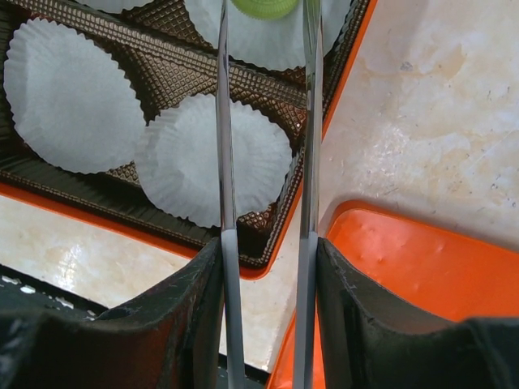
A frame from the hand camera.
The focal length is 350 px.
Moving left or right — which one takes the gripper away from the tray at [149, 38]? right
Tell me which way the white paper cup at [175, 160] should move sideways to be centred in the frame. right
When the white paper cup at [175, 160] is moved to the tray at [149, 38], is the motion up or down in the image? up
